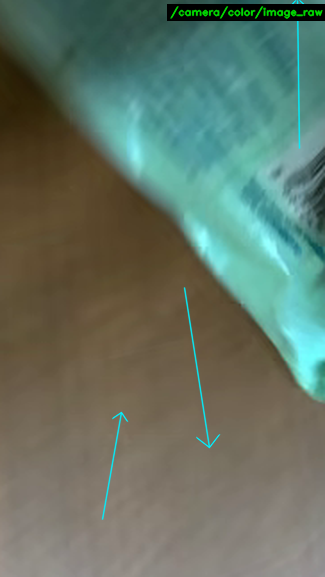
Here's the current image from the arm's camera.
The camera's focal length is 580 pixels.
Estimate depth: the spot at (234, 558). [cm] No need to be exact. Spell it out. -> Ten centimetres
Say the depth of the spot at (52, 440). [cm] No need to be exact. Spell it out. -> Nine centimetres
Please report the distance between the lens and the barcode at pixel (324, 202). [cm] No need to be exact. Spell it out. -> Ten centimetres
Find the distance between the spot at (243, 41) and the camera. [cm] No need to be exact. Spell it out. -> Ten centimetres
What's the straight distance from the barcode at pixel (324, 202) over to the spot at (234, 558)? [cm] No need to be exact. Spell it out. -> Six centimetres
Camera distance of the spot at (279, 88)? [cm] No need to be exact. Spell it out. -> Ten centimetres
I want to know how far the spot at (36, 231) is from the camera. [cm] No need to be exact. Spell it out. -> Nine centimetres
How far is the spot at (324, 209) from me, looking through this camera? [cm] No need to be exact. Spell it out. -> Ten centimetres
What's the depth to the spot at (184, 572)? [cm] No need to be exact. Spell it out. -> Ten centimetres
